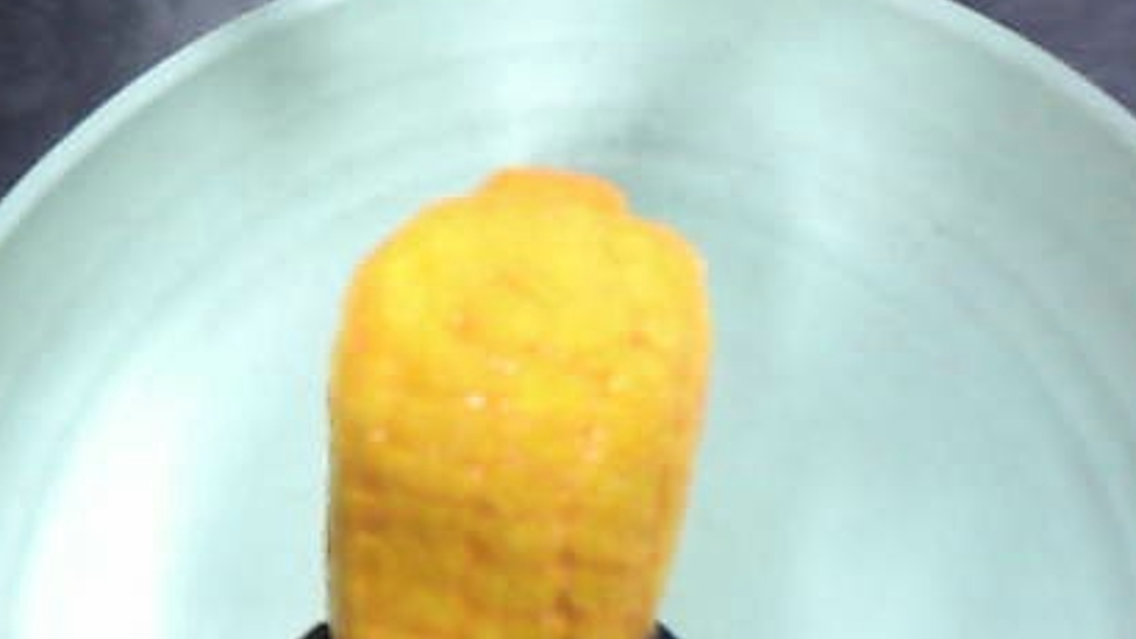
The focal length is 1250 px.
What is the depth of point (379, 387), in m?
0.110
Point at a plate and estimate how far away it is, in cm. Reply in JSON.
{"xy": [1015, 545], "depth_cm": 17.9}
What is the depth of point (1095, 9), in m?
0.186
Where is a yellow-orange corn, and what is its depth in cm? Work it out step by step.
Pixel: (523, 351)
Endpoints: (333, 623), (646, 636)
Size in pixels = √((646 − 333)² + (636 − 623)²) = 313 px
True size ≈ 2.9 cm
Distance = focal length × true size / size in pixels = 1250 × 2.9 / 313 = 11.6 cm
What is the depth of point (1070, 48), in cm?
18.6
